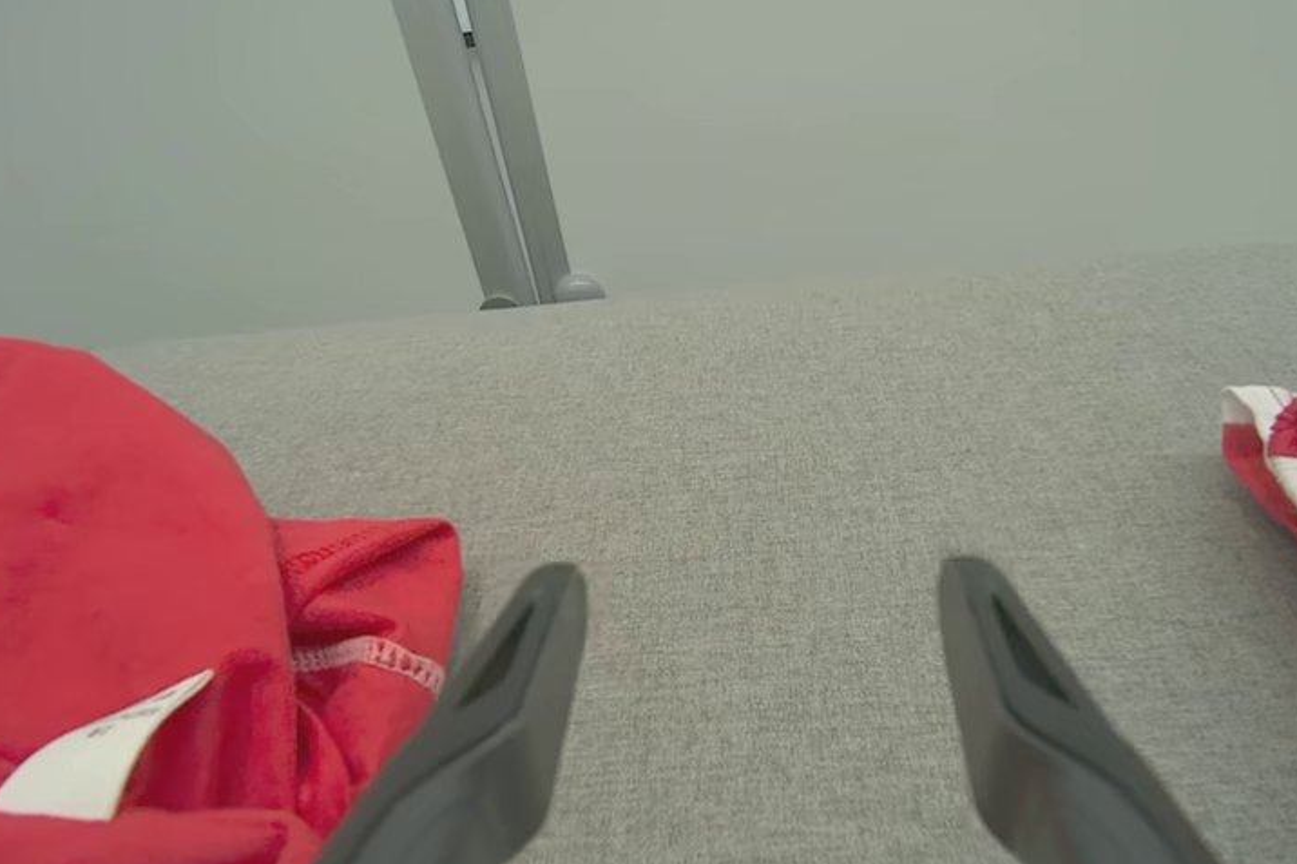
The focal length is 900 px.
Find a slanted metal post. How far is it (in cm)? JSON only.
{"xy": [468, 86], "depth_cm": 61.5}
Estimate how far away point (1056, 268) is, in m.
0.386
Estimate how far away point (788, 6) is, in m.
0.583
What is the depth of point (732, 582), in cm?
23.5
